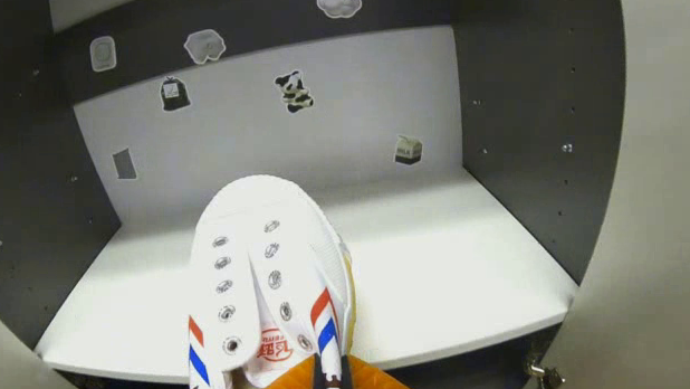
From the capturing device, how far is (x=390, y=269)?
28.5 centimetres

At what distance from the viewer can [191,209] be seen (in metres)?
0.44

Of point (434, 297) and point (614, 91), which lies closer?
point (614, 91)

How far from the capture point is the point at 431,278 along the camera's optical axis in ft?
0.87

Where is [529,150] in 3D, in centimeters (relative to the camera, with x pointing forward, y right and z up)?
(26.9, 15.5, 4.1)

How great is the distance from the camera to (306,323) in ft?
0.45

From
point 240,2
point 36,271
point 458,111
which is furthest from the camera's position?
point 458,111

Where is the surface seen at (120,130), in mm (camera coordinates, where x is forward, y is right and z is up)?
(369, -275, 89)

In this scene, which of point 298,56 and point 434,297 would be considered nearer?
point 434,297

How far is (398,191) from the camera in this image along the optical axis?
411 millimetres

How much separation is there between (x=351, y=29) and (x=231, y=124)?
0.18 metres

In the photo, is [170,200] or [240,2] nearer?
[240,2]

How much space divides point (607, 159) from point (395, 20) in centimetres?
27.9

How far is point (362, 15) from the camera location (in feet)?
1.12

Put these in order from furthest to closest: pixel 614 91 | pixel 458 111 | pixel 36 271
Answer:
pixel 458 111
pixel 36 271
pixel 614 91

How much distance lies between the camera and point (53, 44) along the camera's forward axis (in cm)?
28.8

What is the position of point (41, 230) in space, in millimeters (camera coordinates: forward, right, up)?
(265, -308, -44)

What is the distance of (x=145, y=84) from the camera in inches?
13.72

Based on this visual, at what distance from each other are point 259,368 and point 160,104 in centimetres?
35.6

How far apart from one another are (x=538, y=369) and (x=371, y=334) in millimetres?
160

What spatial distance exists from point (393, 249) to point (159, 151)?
0.30 meters

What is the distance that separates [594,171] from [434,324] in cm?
15.5

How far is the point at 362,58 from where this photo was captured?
367 millimetres
